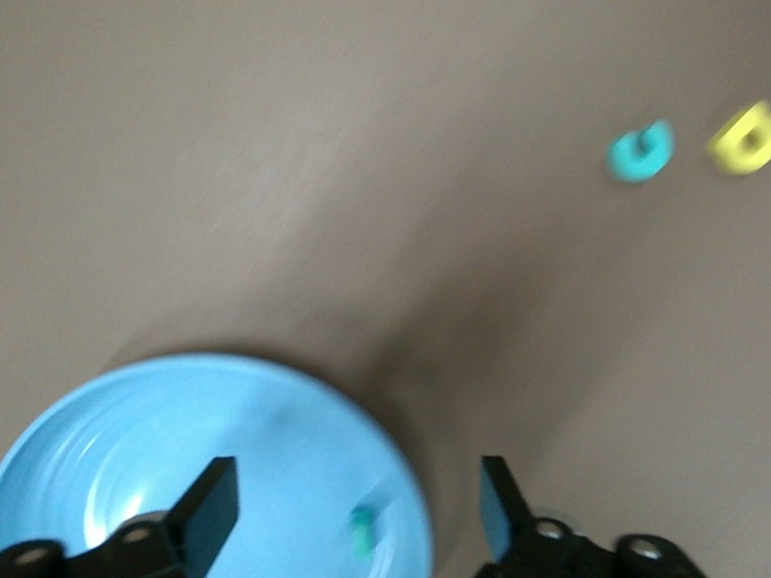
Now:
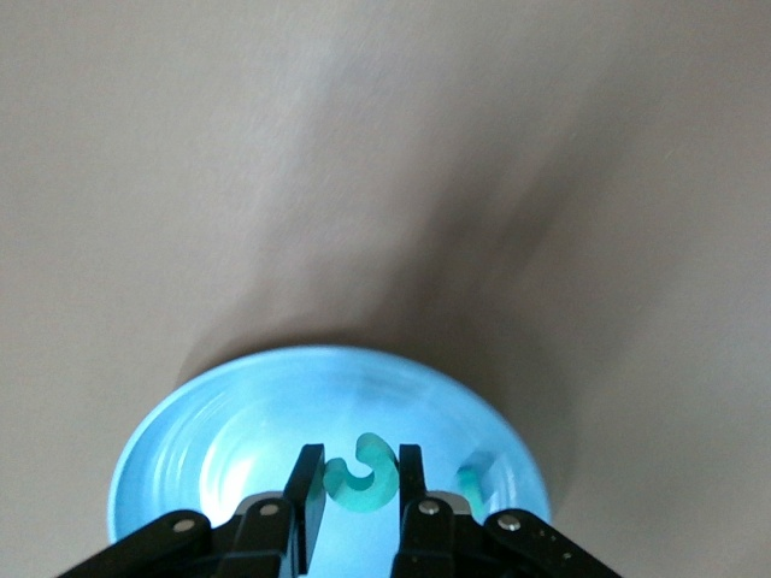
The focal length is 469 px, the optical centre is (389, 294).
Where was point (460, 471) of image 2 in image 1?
[355, 510]
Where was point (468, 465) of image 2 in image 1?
[363, 505]
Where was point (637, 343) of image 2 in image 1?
[531, 413]
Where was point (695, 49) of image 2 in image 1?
[597, 178]
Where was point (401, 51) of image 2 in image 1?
[369, 127]
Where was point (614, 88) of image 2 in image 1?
[534, 193]
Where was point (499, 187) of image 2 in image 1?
[431, 253]
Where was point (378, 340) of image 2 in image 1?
[302, 369]
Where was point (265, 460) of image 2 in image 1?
[166, 472]
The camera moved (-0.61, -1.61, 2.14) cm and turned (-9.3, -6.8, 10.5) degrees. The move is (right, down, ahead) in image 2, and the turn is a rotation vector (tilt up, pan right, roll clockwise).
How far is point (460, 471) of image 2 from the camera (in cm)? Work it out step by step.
In image 1: (355, 510)
Lens distortion: small
With the camera's turn undone = (355, 510) rotated by (9.3, 6.8, -10.5) degrees = (442, 422)
Shift in y = 422 − 471 = -49 px
Pixels from centre = 422 − 294 = 128 px
Depth = (focal length × move down − pixels from centre × move ahead) ÷ shift = (469 × (-1.61) − 128 × 2.14) ÷ (-49) = (-755.09 − 273.92) ÷ (-49) = -1029.01 ÷ (-49) = 21.0 cm
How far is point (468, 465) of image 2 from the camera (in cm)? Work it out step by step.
In image 1: (363, 505)
Lens distortion: small
With the camera's turn undone = (363, 505) rotated by (9.3, 6.8, -10.5) degrees = (449, 416)
Shift in y = 416 − 465 = -49 px
Pixels from centre = 416 − 294 = 122 px
Depth = (focal length × move down − pixels from centre × move ahead) ÷ shift = (469 × (-1.61) − 122 × 2.14) ÷ (-49) = (-755.09 − 261.08) ÷ (-49) = -1016.17 ÷ (-49) = 20.7 cm
